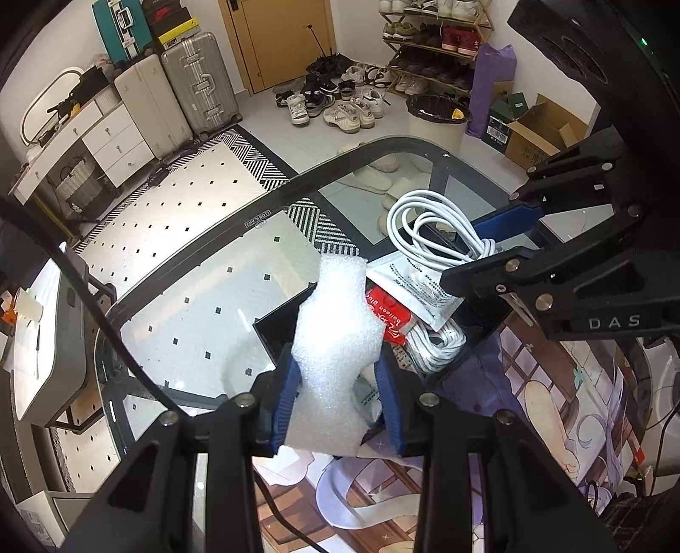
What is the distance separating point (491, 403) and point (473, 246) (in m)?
0.173

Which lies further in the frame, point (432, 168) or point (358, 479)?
point (432, 168)

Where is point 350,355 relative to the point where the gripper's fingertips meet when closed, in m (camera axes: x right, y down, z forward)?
(0.006, 0.001, -0.007)

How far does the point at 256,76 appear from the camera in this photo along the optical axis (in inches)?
62.23

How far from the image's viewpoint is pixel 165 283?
13.48 inches

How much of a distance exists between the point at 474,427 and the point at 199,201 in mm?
1283

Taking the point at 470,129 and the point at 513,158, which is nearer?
the point at 513,158

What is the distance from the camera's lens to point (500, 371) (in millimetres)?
225

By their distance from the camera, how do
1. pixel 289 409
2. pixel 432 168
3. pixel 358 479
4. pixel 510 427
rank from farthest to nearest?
1. pixel 432 168
2. pixel 358 479
3. pixel 289 409
4. pixel 510 427

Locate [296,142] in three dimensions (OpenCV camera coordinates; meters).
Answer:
(-0.216, -0.715, 1.188)

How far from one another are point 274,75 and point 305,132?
1.096 metres

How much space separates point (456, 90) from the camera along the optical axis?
1.092m

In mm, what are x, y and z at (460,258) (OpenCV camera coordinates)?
(73, -15, 145)

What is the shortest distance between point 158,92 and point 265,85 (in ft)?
3.433

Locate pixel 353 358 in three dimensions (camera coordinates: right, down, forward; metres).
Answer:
(0.007, 0.037, 0.124)

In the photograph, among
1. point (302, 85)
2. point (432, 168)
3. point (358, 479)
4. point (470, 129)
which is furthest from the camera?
point (302, 85)

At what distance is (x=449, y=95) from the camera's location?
1.180 meters

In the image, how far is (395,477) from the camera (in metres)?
0.190

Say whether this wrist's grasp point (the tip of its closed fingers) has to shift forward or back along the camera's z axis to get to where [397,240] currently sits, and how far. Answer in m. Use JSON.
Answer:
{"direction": "forward", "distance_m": 0.031}

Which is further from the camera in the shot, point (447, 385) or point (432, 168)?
point (432, 168)

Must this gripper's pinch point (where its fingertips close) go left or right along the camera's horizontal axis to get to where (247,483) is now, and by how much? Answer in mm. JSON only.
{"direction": "left", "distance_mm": 22}

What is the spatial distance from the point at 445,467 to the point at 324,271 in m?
0.107

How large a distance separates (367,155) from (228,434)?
466 mm

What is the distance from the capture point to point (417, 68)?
112.5 cm

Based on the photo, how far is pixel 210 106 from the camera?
121.1cm

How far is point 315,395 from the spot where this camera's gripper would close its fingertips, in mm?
26
